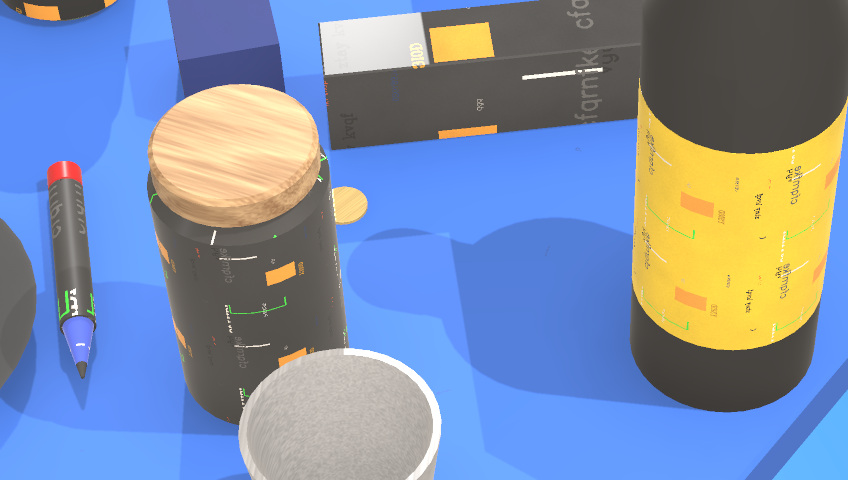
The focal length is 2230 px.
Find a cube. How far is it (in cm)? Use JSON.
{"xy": [226, 44], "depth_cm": 99.1}
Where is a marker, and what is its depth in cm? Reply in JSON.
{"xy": [72, 259], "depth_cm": 95.0}
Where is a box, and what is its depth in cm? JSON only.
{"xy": [480, 70], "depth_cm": 97.9}
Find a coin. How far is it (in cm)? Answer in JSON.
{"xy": [348, 205], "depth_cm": 98.2}
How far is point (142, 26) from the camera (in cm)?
106.9
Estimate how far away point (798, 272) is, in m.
0.846
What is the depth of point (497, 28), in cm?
98.8
